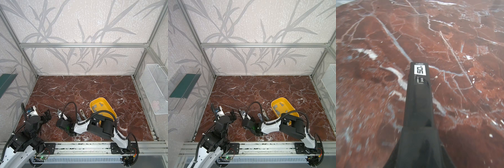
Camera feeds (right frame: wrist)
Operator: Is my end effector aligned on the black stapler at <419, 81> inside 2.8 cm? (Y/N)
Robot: N
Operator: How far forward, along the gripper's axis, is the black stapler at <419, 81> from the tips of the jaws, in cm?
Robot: About 2.6 cm.
